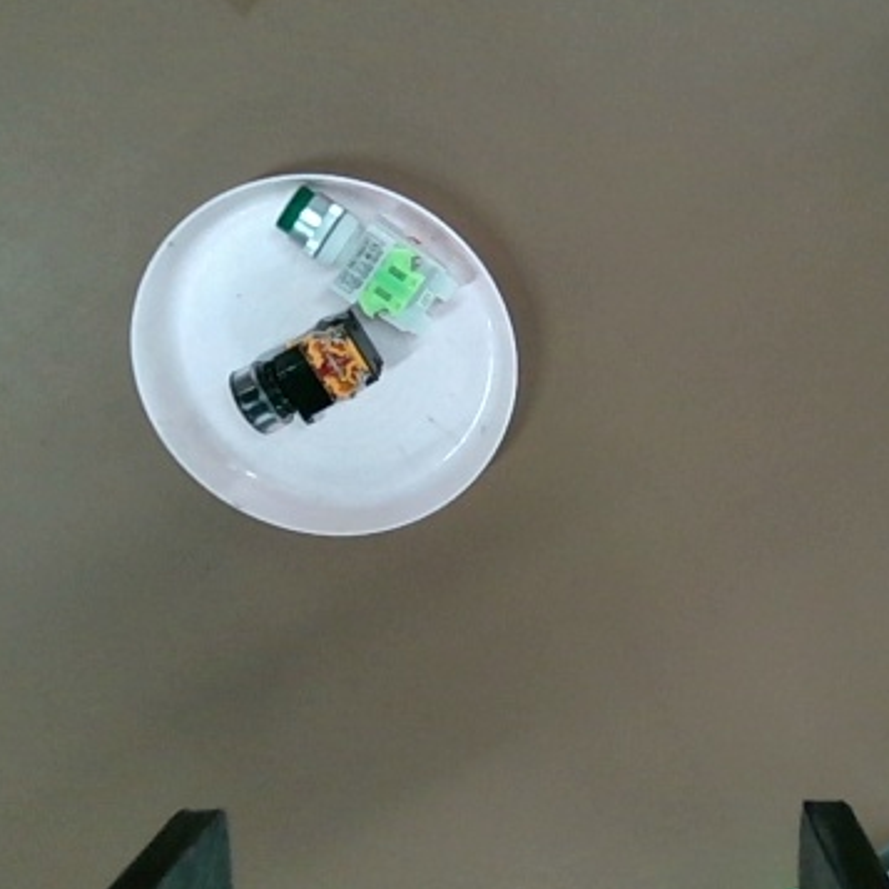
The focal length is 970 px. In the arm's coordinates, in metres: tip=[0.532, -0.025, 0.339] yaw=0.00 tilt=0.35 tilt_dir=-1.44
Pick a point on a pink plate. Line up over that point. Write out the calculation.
Pink plate: pixel (362, 479)
Where the gripper would land: (525, 292)
Offset right in the image ≈ -0.090 m
Offset up in the image ≈ -0.098 m
Image right, in the arm's axes = (cos(yaw), sin(yaw)) = (cos(0.00), sin(0.00)) = (1.000, 0.000)
Image up, in the arm's axes = (-sin(yaw), cos(yaw)) = (0.000, 1.000)
Move = offset right * image right + offset up * image up = -0.090 * (1.000, 0.000) + (-0.098) * (0.000, 1.000) = (-0.090, -0.098) m
Target = tip + move = (0.532, -0.025) + (-0.090, -0.098) = (0.442, -0.123) m
Length of the move = sqrt((-0.090)^2 + (-0.098)^2) = 0.133 m
Lined up to begin with (within 0.02 m)? 0.133 >= 0.02, so no
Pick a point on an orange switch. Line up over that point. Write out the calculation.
Orange switch: pixel (310, 374)
Where the gripper would land: (525, 292)
Offset right in the image ≈ -0.103 m
Offset up in the image ≈ -0.028 m
Image right, in the arm's axes = (cos(yaw), sin(yaw)) = (cos(0.00), sin(0.00)) = (1.000, 0.000)
Image up, in the arm's axes = (-sin(yaw), cos(yaw)) = (0.000, 1.000)
Move = offset right * image right + offset up * image up = -0.103 * (1.000, 0.000) + (-0.028) * (0.000, 1.000) = (-0.103, -0.028) m
Target = tip + move = (0.532, -0.025) + (-0.103, -0.028) = (0.429, -0.053) m
Length of the move = sqrt((-0.103)^2 + (-0.028)^2) = 0.107 m
Lined up to begin with (within 0.02 m)? 0.107 >= 0.02, so no
